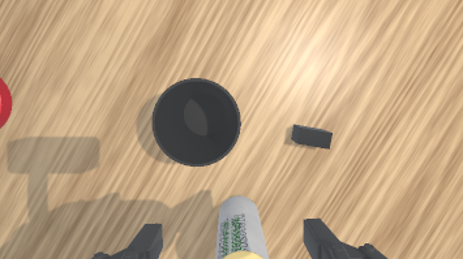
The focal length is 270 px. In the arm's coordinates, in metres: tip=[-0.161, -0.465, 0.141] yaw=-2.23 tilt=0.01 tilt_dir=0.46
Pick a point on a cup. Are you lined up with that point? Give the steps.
Cup: at (196, 122)
Going straight down, the gripper lands at: (231, 155)
Error right in the image ≈ -0.045 m
Error up in the image ≈ 0.047 m
Image right, in the arm's axes = (cos(yaw), sin(yaw)) = (cos(-2.23), sin(-2.23)) = (-0.612, -0.790)
Image up, in the arm's axes = (-sin(yaw), cos(yaw)) = (0.790, -0.612)
Move = error right × image right + error up × image up = -0.045 × (-0.612, -0.790) + 0.047 × (0.790, -0.612) = (0.065, 0.007) m
Target = tip + move = (-0.161, -0.465) + (0.065, 0.007) = (-0.096, -0.458) m
Distance to move = √(0.065² + 0.007²) = 0.065 m
Lined up (within 0.02 m)? 0.065 ≥ 0.02, so no
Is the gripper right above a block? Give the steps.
Block: at (312, 137)
Going straight down, the gripper lands at: (231, 155)
Error right in the image ≈ 0.100 m
Error up in the image ≈ 0.028 m
Image right, in the arm's axes = (cos(yaw), sin(yaw)) = (cos(-2.23), sin(-2.23)) = (-0.612, -0.790)
Image up, in the arm's axes = (-sin(yaw), cos(yaw)) = (0.790, -0.612)
Move = error right × image right + error up × image up = 0.100 × (-0.612, -0.790) + 0.028 × (0.790, -0.612) = (-0.039, -0.096) m
Target = tip + move = (-0.161, -0.465) + (-0.039, -0.096) = (-0.200, -0.561) m
Distance to move = √((-0.039)² + (-0.096)²) = 0.104 m
Lined up (within 0.02 m)? 0.104 ≥ 0.02, so no
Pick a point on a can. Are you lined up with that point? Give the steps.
Can: at (241, 255)
Going straight down, the gripper lands at: (231, 155)
Error right in the image ≈ 0.006 m
Error up in the image ≈ -0.056 m
Image right, in the arm's axes = (cos(yaw), sin(yaw)) = (cos(-2.23), sin(-2.23)) = (-0.612, -0.790)
Image up, in the arm's axes = (-sin(yaw), cos(yaw)) = (0.790, -0.612)
Move = error right × image right + error up × image up = 0.006 × (-0.612, -0.790) + (-0.056) × (0.790, -0.612) = (-0.048, 0.030) m
Target = tip + move = (-0.161, -0.465) + (-0.048, 0.030) = (-0.209, -0.435) m
Distance to move = √((-0.048)² + 0.030²) = 0.057 m
Lined up (within 0.02 m)? 0.057 ≥ 0.02, so no
